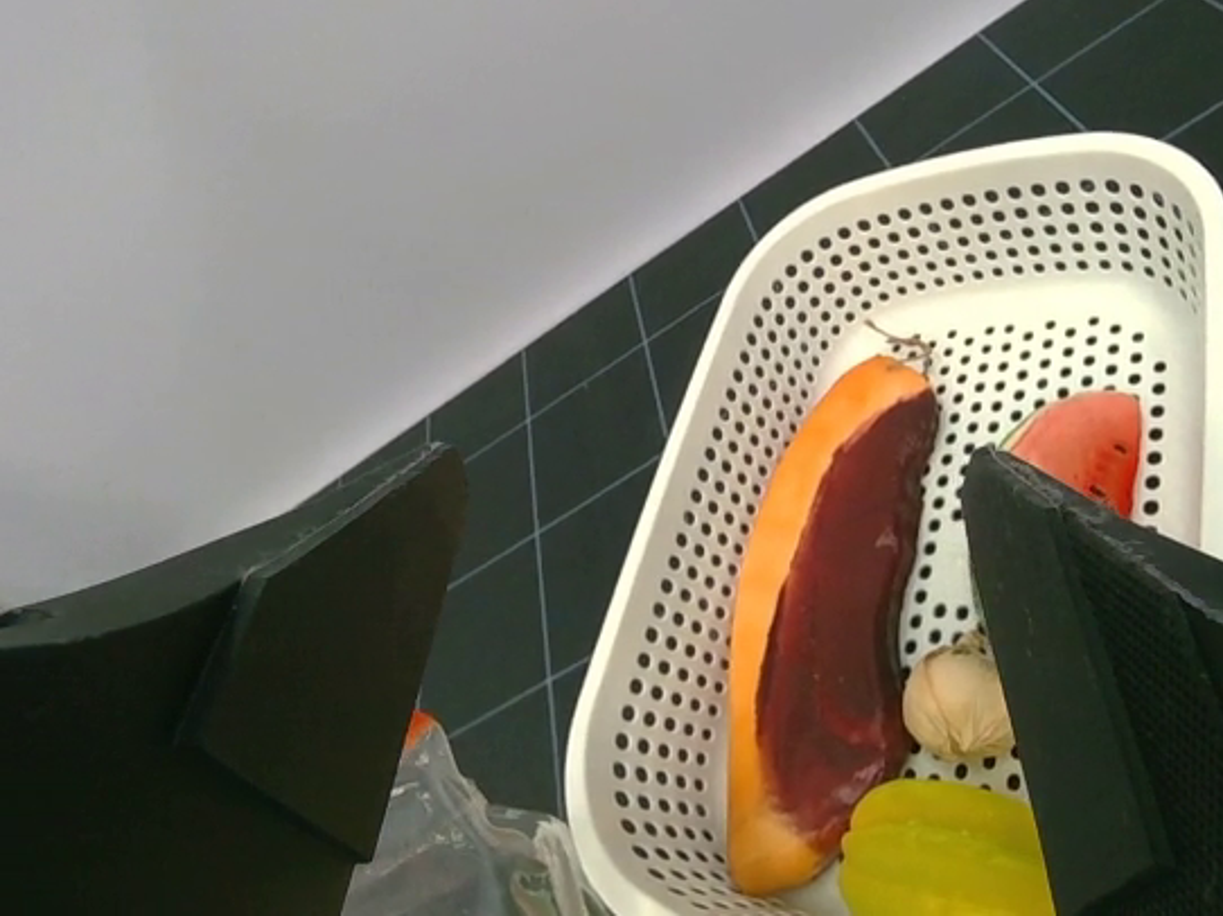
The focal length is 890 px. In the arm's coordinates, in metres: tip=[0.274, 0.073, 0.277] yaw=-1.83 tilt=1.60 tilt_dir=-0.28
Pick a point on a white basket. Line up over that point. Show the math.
White basket: pixel (1061, 262)
Where the gripper would land: (1133, 835)
Error right in the image ≈ 0.046 m (measured in the arm's xy plane; from this camera angle, the point appears left of the landing spot)
Error up in the image ≈ 0.254 m
Image right, in the arm's axes = (cos(yaw), sin(yaw)) = (cos(-1.83), sin(-1.83)) = (-0.256, -0.967)
Image up, in the arm's axes = (-sin(yaw), cos(yaw)) = (0.967, -0.256)
Move = error right × image right + error up × image up = 0.046 × (-0.256, -0.967) + 0.254 × (0.967, -0.256) = (0.234, -0.110) m
New position = tip + move = (0.274, 0.073) + (0.234, -0.110) = (0.508, -0.037) m
Distance to move = √(0.234² + (-0.110)²) = 0.259 m
Lined up to begin with (within 0.02 m)? 0.259 ≥ 0.02, so no
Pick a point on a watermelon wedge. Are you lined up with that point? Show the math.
Watermelon wedge: pixel (1079, 441)
Where the gripper would land: (1133, 835)
Error right in the image ≈ 0.028 m (measured in the arm's xy plane; from this camera angle, the point appears left of the landing spot)
Error up in the image ≈ 0.143 m
Image right, in the arm's axes = (cos(yaw), sin(yaw)) = (cos(-1.83), sin(-1.83)) = (-0.256, -0.967)
Image up, in the arm's axes = (-sin(yaw), cos(yaw)) = (0.967, -0.256)
Move = error right × image right + error up × image up = 0.028 × (-0.256, -0.967) + 0.143 × (0.967, -0.256) = (0.131, -0.064) m
New position = tip + move = (0.274, 0.073) + (0.131, -0.064) = (0.405, 0.009) m
Distance to move = √(0.131² + (-0.064)²) = 0.146 m
Lined up (within 0.02 m)? 0.146 ≥ 0.02, so no
